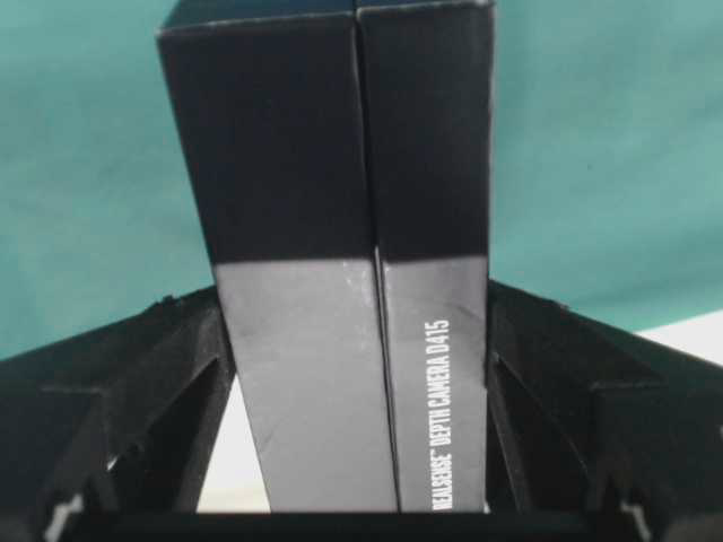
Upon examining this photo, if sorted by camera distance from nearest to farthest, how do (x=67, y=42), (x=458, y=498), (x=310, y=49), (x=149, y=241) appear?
(x=310, y=49) → (x=458, y=498) → (x=67, y=42) → (x=149, y=241)

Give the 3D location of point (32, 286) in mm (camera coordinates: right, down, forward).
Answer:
(-175, 11, 396)

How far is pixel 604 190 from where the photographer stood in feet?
1.29

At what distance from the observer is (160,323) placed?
0.414 feet

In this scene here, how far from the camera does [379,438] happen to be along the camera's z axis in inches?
6.38

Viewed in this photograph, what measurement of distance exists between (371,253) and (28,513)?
74mm

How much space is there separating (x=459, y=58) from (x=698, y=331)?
0.39 meters

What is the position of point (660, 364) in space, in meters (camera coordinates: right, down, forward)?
(0.044, 0.014, 0.102)

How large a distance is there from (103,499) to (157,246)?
0.985ft

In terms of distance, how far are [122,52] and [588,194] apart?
0.25 meters

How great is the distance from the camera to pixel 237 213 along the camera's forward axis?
13.1 centimetres

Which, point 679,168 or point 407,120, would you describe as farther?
point 679,168

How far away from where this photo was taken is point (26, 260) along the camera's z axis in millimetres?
388

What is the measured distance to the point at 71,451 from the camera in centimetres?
9.0

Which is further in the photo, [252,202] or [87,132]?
[87,132]

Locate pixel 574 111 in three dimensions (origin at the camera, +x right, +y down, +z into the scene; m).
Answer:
(0.115, -0.079, 0.368)

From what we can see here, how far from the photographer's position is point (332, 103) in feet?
0.39

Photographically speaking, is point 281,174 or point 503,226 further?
point 503,226

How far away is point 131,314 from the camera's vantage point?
0.41 m

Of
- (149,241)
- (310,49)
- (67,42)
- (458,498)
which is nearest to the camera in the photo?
(310,49)

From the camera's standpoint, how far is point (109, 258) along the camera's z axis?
39.0 centimetres

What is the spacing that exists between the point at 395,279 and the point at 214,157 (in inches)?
1.65

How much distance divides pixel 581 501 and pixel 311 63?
0.272 feet
